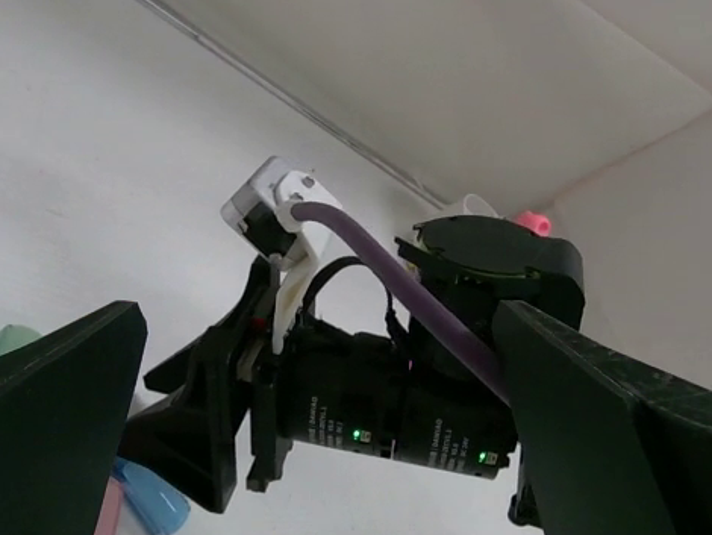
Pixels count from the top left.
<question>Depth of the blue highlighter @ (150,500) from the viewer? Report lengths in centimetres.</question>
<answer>Around 32.5 centimetres.</answer>
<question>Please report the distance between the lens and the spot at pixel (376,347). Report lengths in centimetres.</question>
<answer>Around 27.5 centimetres.</answer>
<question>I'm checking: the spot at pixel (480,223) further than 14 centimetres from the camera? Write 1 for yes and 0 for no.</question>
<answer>1</answer>
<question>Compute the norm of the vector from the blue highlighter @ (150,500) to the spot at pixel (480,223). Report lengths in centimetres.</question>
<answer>Around 23.2 centimetres.</answer>
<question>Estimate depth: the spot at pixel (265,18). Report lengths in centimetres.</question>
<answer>Around 63.5 centimetres.</answer>
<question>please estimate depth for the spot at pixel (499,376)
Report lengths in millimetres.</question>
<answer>Around 152 millimetres.</answer>
